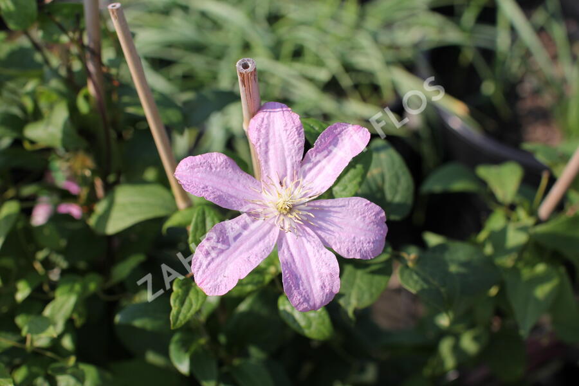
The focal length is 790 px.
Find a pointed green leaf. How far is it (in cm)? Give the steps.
Pixel: (130, 207)
Edge pixels: (89, 220), (171, 194)
Span in pixels = √((171 − 89)² + (220 − 194)²) = 86 px
Real span ≈ 5.4 cm
Depth = focal length × real span / span in pixels = 790 × 5.4 / 86 = 49.6 cm
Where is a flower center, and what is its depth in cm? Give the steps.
Pixel: (284, 204)
Edge pixels: (253, 201), (312, 215)
Span in pixels = √((312 − 253)² + (215 − 201)²) = 61 px
Real span ≈ 3.2 cm
Depth = focal length × real span / span in pixels = 790 × 3.2 / 61 = 41.4 cm
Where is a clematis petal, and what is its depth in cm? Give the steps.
Pixel: (219, 181)
Edge pixels: (177, 165), (260, 198)
Span in pixels = √((260 − 177)² + (198 − 165)²) = 89 px
Real span ≈ 4.5 cm
Depth = focal length × real span / span in pixels = 790 × 4.5 / 89 = 39.9 cm
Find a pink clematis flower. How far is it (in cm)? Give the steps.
Pixel: (285, 208)
Edge pixels: (200, 243), (376, 204)
Span in pixels = √((376 − 200)² + (243 − 204)²) = 180 px
Real span ≈ 9.3 cm
Depth = focal length × real span / span in pixels = 790 × 9.3 / 180 = 40.8 cm
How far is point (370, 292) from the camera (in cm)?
44.5
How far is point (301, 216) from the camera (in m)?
0.416
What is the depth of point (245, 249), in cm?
39.7
